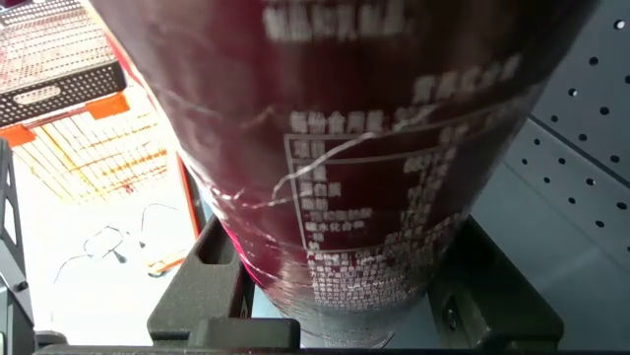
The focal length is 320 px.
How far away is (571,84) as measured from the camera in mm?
244

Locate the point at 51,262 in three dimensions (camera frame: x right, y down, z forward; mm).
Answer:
(-1046, 345, 1238)

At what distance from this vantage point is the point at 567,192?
273 mm

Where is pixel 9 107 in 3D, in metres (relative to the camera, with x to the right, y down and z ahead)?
(-0.567, -0.124, 0.580)

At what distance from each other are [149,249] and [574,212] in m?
1.262

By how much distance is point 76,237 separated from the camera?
1.286m

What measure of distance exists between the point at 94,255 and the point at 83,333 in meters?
0.285

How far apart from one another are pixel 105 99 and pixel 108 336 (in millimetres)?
813

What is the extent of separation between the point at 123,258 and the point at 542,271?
4.315ft

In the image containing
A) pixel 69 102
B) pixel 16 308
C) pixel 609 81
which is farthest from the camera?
pixel 69 102

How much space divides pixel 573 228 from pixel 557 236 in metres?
0.017

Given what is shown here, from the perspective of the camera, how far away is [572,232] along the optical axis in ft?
0.901

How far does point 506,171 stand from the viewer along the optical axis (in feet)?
1.044

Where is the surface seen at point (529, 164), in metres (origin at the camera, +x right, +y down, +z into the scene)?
(0.198, -0.010, 0.298)

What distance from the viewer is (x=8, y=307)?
34.4 cm

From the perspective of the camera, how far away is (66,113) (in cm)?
64.6

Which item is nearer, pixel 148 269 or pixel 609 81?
pixel 609 81

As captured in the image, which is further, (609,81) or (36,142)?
(36,142)

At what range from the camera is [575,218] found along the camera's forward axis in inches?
10.78

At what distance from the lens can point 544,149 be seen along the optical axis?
0.280 metres

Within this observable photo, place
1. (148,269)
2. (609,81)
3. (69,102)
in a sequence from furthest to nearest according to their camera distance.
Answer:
(148,269)
(69,102)
(609,81)

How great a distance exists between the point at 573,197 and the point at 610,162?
0.141 feet
